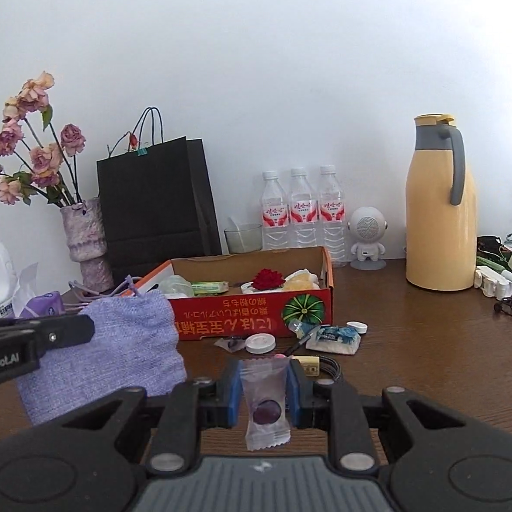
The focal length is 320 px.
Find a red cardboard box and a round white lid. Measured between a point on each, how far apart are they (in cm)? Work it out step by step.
Red cardboard box: pixel (232, 313), depth ~ 44.5 cm
Round white lid: pixel (261, 343), depth ~ 42.7 cm
Difference across the image ~ 5.5 cm
Depth difference = 44.5 - 42.7 = 1.8 cm
Straight-line distance = sqrt(difference across the image**2 + depth difference**2) = sqrt(5.5**2 + 1.8**2) = 5.8 cm
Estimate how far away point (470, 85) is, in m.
0.542
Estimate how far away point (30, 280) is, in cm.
53.3
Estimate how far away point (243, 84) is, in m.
0.634
